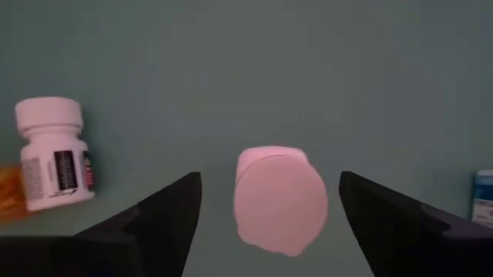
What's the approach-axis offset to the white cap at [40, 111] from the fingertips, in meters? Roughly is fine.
Estimated 0.06m.
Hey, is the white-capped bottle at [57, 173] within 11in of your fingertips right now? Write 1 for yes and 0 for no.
1
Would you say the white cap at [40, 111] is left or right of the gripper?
It's left for the white cap at [40, 111].
